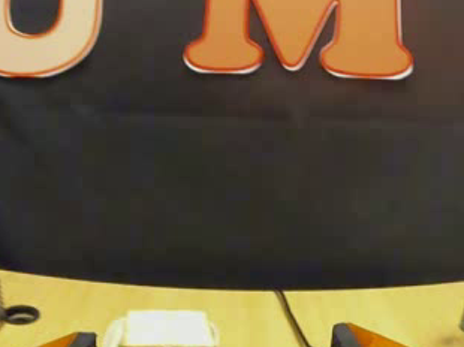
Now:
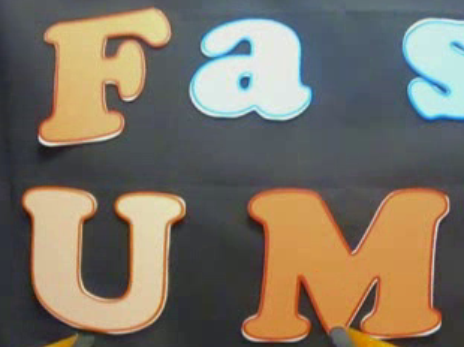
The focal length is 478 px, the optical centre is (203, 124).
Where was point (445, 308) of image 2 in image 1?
[414, 49]
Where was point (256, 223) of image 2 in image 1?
out of view
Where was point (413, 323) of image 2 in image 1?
[381, 62]
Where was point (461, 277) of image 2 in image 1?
[431, 16]
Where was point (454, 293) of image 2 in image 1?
[423, 36]
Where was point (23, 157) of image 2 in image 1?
out of view
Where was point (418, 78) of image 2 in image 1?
out of view
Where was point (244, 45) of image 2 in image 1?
out of view
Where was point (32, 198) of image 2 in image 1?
out of view
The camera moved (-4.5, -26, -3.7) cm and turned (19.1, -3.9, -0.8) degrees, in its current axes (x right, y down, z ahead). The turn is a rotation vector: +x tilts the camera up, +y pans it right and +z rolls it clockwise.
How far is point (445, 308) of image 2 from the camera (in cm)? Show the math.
In image 1: (414, 49)
Lens distortion: too large to triangulate
Estimated depth ~ 71.8 cm
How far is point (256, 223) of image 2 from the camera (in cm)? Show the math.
In image 1: out of view, so can't triangulate
Estimated depth ~ 79.6 cm
